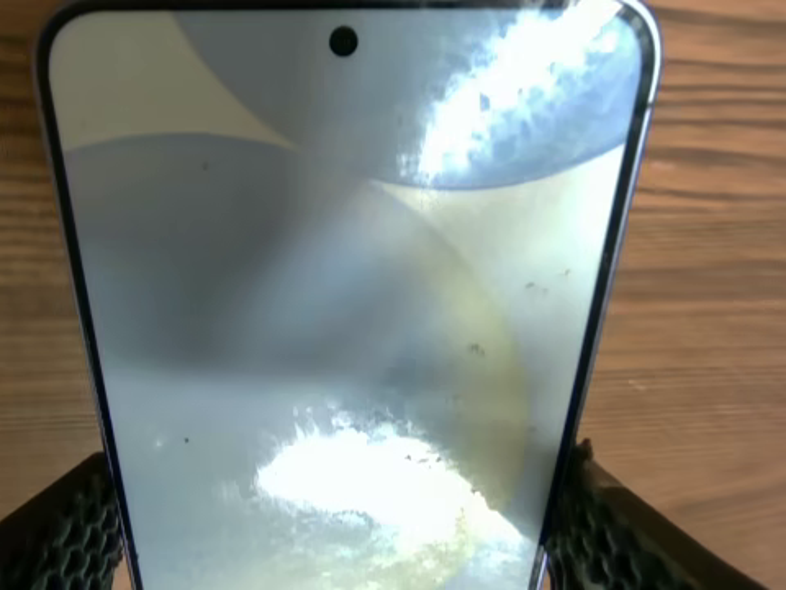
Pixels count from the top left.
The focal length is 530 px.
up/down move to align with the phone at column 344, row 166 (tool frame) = Up by 0.056 meters.
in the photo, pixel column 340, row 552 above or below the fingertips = Below.
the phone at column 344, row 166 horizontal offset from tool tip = Right by 0.005 meters.
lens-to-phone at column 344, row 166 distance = 0.071 meters.
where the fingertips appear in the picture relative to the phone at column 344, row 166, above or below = Below.
